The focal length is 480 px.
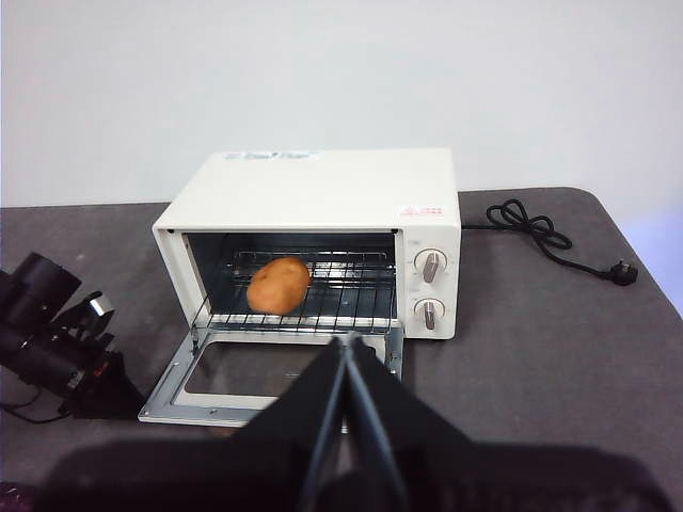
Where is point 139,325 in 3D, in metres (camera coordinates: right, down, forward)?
(-0.317, 0.108, 0.727)

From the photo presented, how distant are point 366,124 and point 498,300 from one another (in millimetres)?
424

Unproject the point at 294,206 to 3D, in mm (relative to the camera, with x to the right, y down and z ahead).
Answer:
(-68, -58, 582)

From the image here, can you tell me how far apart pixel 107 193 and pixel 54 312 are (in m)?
0.610

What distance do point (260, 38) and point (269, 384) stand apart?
23.27 inches

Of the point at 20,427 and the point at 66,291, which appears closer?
the point at 66,291

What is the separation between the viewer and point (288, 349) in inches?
26.39

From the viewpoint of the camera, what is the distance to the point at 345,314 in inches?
25.99

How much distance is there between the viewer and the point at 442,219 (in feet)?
1.754

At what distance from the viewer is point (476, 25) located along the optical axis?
0.817m

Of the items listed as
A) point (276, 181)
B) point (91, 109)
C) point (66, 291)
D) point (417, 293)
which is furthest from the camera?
point (91, 109)

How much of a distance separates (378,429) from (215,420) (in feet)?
1.697

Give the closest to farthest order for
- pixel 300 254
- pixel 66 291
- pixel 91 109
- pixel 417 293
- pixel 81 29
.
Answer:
pixel 66 291 < pixel 417 293 < pixel 300 254 < pixel 81 29 < pixel 91 109

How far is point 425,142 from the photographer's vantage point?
0.945 meters

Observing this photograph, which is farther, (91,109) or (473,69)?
(91,109)

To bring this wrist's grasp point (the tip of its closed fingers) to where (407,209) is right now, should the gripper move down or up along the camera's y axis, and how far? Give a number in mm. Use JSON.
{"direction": "up", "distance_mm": 78}

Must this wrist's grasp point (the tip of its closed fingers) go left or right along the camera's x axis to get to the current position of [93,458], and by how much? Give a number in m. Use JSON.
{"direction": "left", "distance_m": 0.029}

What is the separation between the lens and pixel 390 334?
2.091 feet

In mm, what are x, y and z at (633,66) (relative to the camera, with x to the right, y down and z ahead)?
(495, -329, 844)

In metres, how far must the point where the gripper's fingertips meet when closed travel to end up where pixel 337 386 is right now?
0.029

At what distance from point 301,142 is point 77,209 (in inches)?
20.05

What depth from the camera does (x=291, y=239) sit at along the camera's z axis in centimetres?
75.9

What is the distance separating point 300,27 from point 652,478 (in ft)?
2.658

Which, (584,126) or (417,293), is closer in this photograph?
(417,293)

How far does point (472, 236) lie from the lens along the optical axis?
0.869m

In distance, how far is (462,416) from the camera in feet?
1.861

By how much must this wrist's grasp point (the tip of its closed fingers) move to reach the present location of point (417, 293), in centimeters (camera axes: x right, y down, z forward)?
(8.3, 2.2, 45.4)
